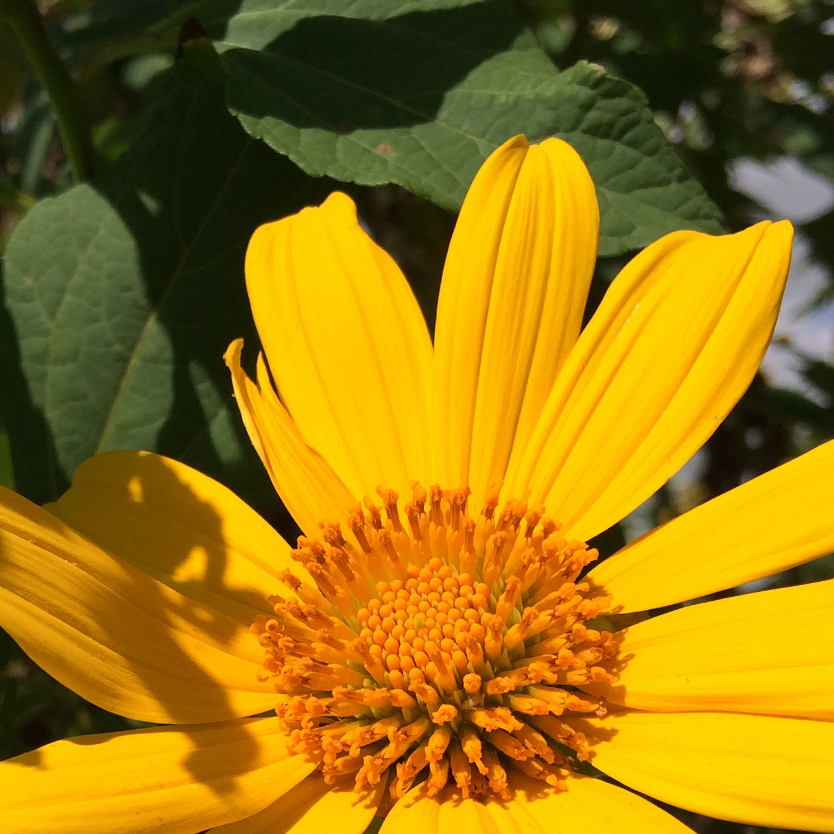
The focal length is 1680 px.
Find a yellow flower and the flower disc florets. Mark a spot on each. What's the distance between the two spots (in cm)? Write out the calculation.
Yellow flower: pixel (488, 654), depth ≈ 16.1 cm
Flower disc florets: pixel (439, 647), depth ≈ 16.1 cm
Difference in the image plane ≈ 0.5 cm
Depth difference = 16.1 - 16.1 = 0.0 cm
Straight-line distance = sqrt(difference in the image plane^2 + depth difference^2) = sqrt(0.5^2 + 0.0^2) = 0.5 cm
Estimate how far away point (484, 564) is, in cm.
16.3
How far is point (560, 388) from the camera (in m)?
0.16
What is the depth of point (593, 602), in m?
0.16
